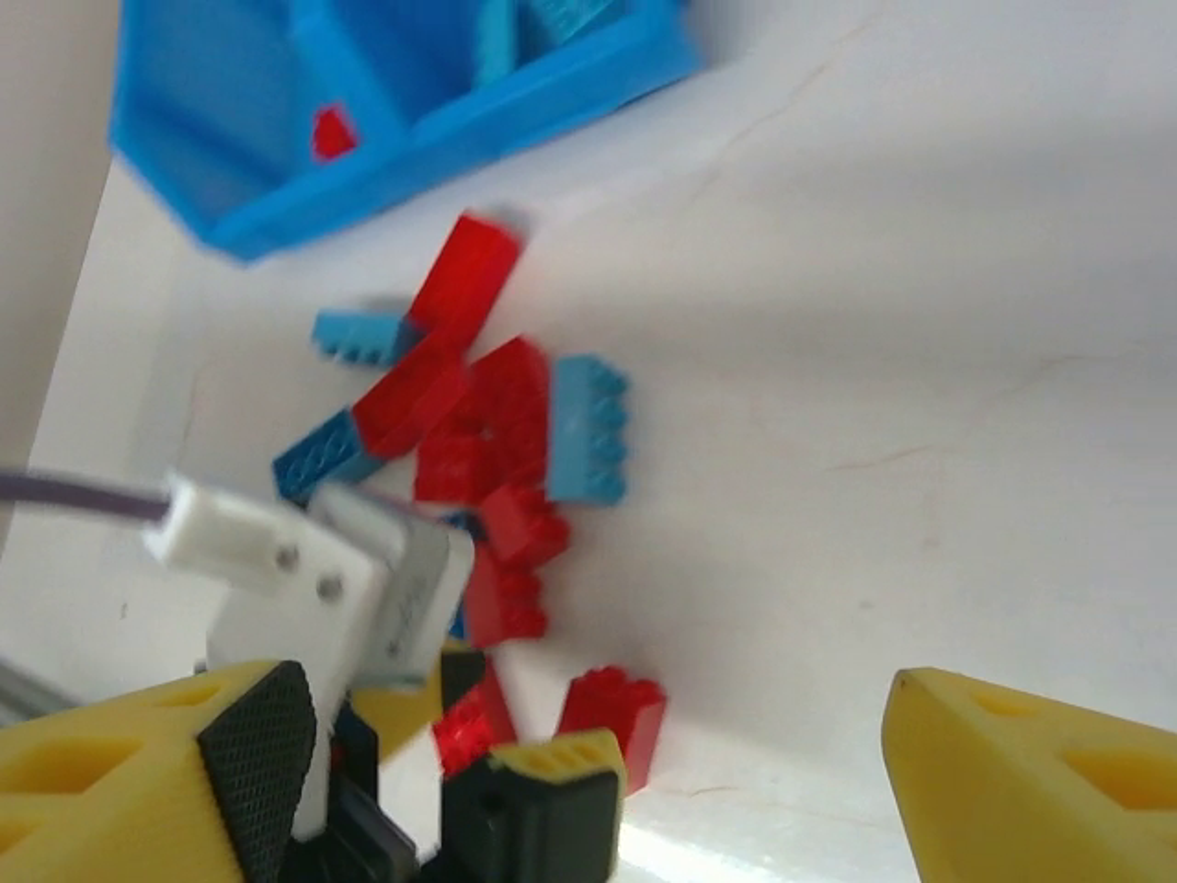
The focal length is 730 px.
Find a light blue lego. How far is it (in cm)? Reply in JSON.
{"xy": [585, 412], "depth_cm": 30.9}
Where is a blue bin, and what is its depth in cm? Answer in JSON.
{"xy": [227, 81], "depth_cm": 45.7}
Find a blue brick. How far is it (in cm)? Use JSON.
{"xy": [333, 455], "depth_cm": 38.8}
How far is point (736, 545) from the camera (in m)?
0.300
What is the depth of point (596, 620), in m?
0.322
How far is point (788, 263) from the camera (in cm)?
31.3
